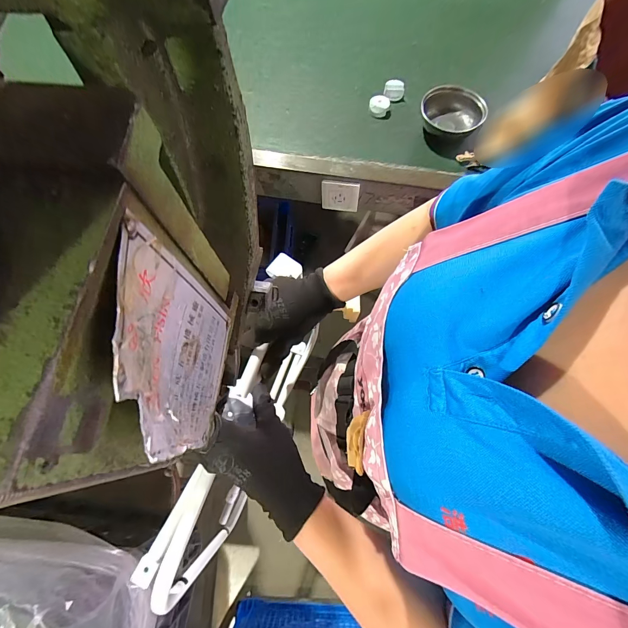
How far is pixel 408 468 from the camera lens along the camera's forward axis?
201 millimetres

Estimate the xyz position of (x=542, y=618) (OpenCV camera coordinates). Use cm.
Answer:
(10.4, 13.9, 14.4)

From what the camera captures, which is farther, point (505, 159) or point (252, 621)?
point (252, 621)

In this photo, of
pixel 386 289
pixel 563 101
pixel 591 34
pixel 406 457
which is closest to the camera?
pixel 406 457

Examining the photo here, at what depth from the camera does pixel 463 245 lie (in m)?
0.229

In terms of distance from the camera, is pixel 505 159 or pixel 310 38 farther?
pixel 310 38

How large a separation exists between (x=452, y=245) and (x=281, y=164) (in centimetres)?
60.2

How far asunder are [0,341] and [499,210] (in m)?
0.268

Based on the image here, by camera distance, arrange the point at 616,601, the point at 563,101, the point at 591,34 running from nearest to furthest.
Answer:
the point at 616,601 → the point at 591,34 → the point at 563,101

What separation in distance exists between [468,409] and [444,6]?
1150 mm

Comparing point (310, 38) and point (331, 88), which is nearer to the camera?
point (331, 88)

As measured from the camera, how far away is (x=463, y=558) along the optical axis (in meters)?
0.170

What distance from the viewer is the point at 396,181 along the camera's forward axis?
27.38 inches

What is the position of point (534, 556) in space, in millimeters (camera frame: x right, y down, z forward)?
(105, 115, 150)

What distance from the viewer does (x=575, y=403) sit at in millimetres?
158

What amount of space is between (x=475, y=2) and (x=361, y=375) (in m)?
1.136

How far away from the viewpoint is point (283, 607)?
3.420 ft

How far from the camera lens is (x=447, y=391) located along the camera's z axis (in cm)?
19.3

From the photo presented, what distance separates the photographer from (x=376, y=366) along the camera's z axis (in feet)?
0.895

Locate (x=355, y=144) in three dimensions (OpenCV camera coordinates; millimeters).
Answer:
(97, -396, 737)

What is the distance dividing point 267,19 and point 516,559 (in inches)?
52.56

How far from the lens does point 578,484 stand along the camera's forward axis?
0.473 feet

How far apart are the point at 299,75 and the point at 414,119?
0.340 metres
